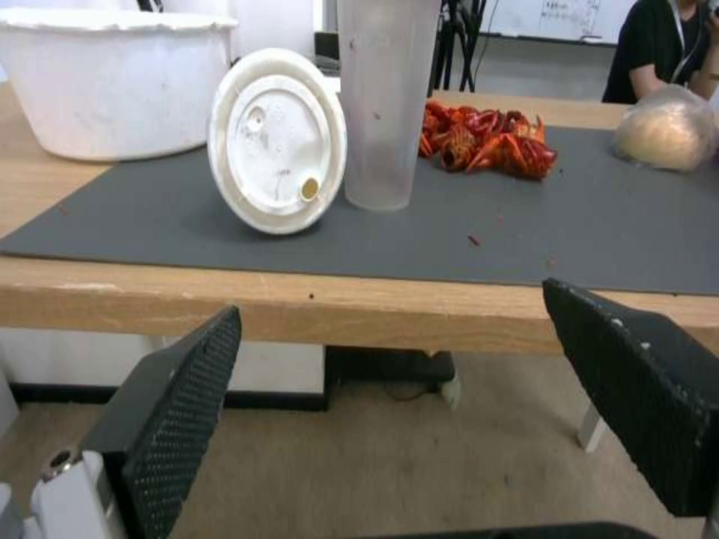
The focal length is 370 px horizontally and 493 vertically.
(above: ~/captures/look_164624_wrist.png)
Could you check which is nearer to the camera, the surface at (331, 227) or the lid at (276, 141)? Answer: The lid at (276, 141).
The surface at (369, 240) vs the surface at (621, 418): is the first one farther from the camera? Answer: Yes.
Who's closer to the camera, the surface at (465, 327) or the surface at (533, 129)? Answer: The surface at (465, 327).
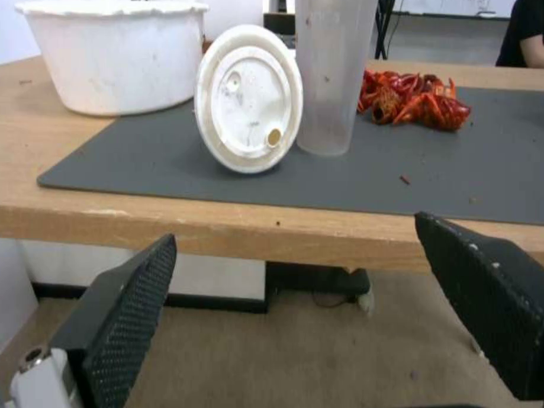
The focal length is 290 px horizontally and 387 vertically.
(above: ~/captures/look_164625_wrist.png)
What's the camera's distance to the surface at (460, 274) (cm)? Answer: 9.1 centimeters.
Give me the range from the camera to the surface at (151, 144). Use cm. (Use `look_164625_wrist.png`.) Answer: 29.6 centimeters.
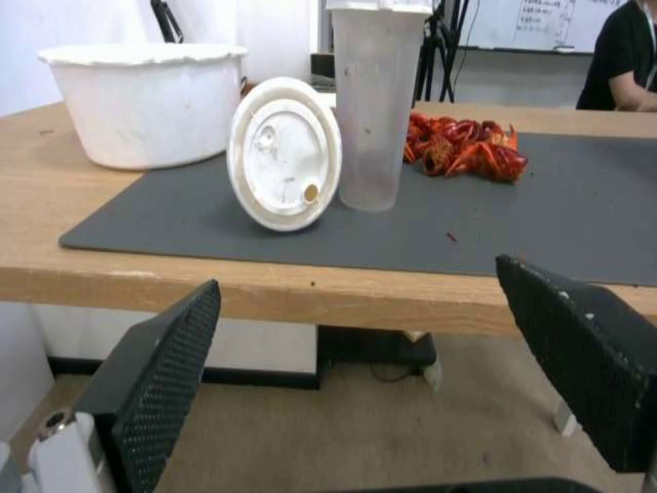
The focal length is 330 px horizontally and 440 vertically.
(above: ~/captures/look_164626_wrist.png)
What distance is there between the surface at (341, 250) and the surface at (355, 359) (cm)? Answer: 102.5 centimeters.
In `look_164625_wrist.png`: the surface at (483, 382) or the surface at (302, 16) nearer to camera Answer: The surface at (302, 16).
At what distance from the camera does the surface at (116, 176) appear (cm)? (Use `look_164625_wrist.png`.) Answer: 24.4 centimeters.
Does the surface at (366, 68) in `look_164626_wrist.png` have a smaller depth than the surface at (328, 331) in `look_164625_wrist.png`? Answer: Yes.
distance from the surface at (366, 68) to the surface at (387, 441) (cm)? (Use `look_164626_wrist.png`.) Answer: 95.4 centimeters.
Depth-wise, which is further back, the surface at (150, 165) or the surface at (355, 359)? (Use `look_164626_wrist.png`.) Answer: The surface at (355, 359).
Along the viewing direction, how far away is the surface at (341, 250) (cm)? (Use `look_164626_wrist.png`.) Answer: 25.7 centimeters.
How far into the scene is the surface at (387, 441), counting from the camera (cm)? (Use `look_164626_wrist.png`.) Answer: 102.3 centimeters.
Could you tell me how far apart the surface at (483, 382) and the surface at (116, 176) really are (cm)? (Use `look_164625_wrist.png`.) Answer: 122.9 centimeters.
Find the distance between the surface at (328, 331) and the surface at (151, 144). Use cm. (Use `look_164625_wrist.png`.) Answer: 96.5 centimeters.
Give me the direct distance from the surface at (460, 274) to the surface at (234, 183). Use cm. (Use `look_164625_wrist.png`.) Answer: 17.9 centimeters.
